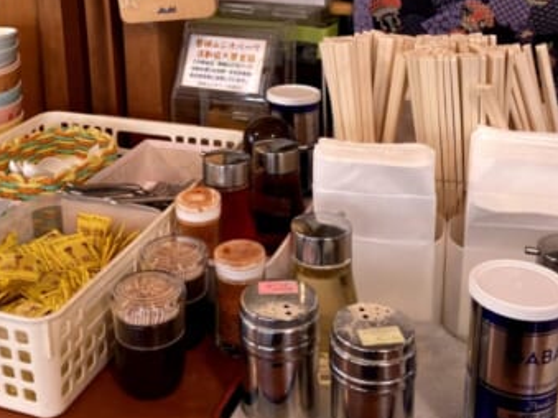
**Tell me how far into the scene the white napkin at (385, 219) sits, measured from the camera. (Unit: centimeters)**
The white napkin at (385, 219) sits about 73.8 cm away.

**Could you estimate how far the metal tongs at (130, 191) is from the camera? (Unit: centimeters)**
88.2 cm.

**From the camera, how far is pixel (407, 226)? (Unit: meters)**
0.737 m from the camera.

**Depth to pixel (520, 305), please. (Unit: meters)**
That's 0.600 m.

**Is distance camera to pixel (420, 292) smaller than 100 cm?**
yes

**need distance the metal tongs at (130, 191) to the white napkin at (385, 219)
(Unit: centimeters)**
Estimated: 24.7 cm.

